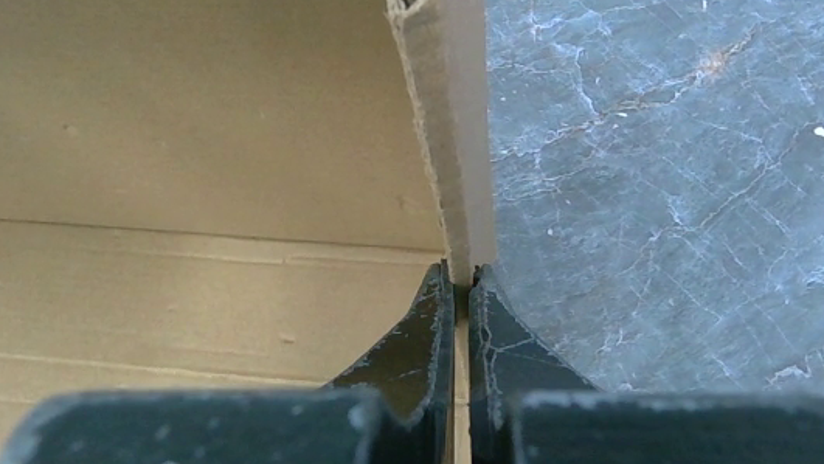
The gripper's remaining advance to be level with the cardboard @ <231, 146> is five centimetres.
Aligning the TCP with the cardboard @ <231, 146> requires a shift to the left.
